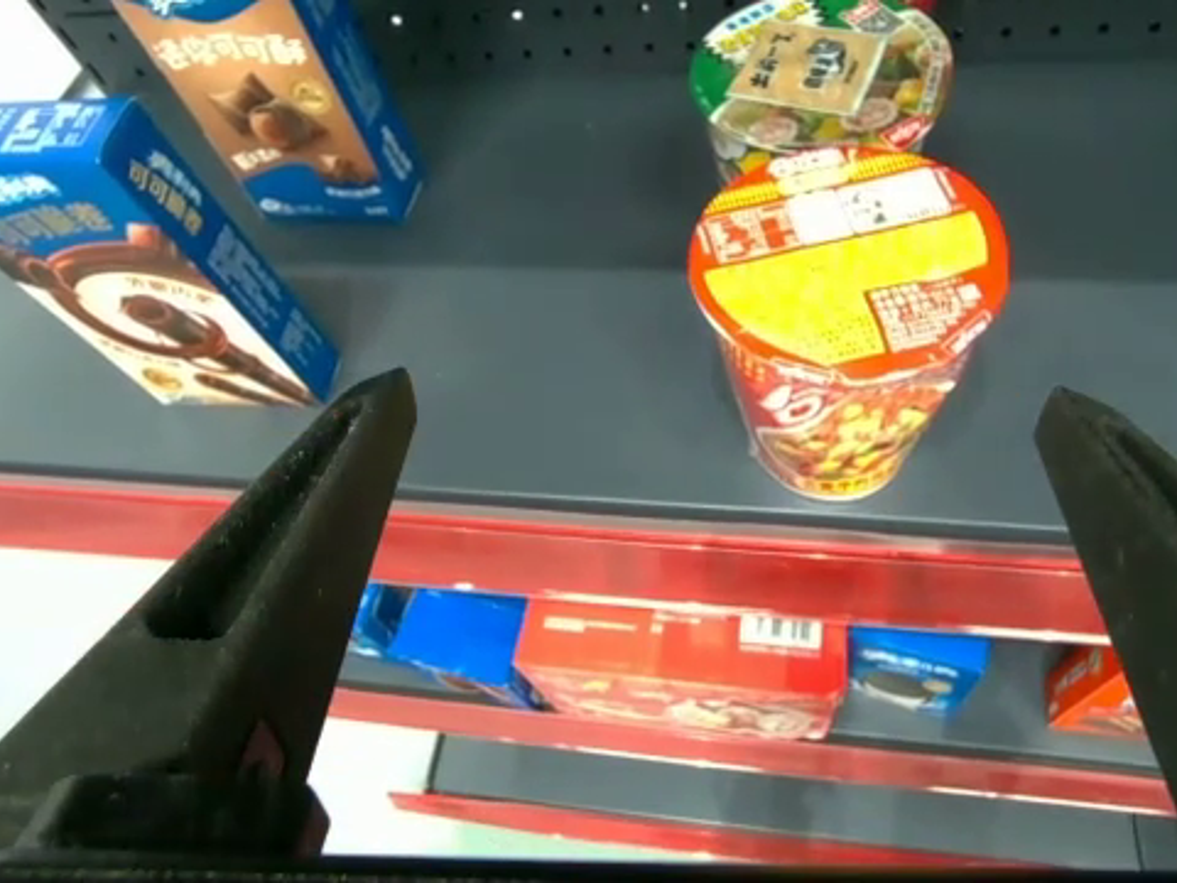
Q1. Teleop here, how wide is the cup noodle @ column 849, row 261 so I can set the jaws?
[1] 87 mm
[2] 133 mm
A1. [1] 87 mm

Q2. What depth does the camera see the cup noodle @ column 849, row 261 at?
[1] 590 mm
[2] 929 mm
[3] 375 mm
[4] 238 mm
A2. [4] 238 mm

